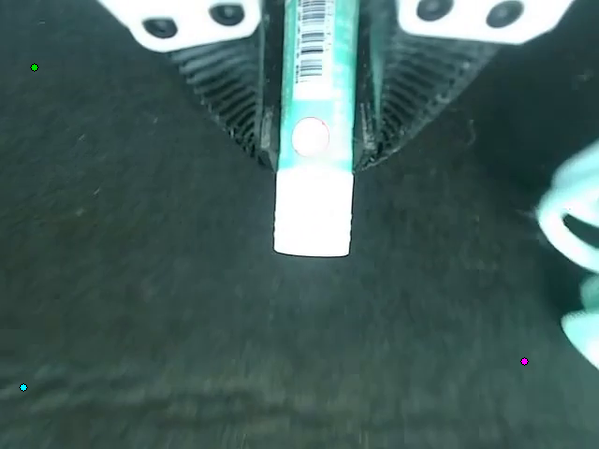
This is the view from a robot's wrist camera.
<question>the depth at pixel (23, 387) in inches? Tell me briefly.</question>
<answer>That's 6.4 inches.</answer>
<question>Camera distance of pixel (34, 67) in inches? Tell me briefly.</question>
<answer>The depth is 7.3 inches.</answer>
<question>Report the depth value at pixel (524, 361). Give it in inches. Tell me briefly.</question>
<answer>About 6.6 inches.</answer>
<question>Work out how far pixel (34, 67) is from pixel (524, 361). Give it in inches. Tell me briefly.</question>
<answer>That's roughly 9.4 inches.</answer>
